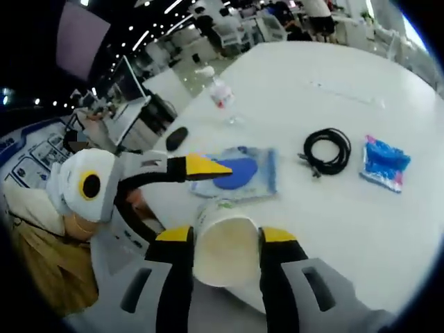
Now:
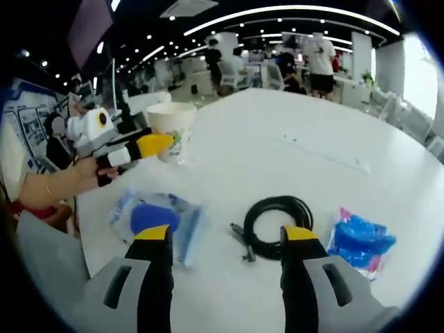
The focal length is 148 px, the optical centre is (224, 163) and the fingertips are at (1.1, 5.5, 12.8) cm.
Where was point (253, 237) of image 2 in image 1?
[314, 160]
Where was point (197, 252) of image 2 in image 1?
[279, 181]
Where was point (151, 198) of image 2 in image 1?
[222, 154]
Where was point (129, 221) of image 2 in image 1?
[211, 181]
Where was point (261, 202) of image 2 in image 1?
[311, 136]
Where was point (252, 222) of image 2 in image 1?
[309, 150]
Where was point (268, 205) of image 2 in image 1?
[316, 137]
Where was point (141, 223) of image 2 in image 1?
[223, 177]
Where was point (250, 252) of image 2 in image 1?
[316, 171]
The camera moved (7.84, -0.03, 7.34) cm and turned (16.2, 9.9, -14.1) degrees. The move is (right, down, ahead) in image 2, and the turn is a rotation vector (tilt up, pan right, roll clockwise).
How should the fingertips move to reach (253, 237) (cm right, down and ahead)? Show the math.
Match in image 1: (314, 160)
Lens distortion: too large to triangulate
Estimated depth ≈ 18.0 cm
Right of the camera ≈ 3.8 cm
Down from the camera ≈ 10.0 cm
From the fingertips = (right, down, depth) - fingertips = (3.8, 10.0, 18.0) - (1.1, 5.5, 12.8) = (2.7, 4.5, 5.2) cm
Between the fingers? no
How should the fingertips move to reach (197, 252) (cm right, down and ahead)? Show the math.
Match in image 1: (279, 181)
Lens distortion: too large to triangulate
Estimated depth ≈ 18.6 cm
Right of the camera ≈ -4.1 cm
Down from the camera ≈ 13.0 cm
From the fingertips = (right, down, depth) - fingertips = (-4.1, 13.0, 18.6) - (1.1, 5.5, 12.8) = (-5.2, 7.5, 5.8) cm
Between the fingers? no
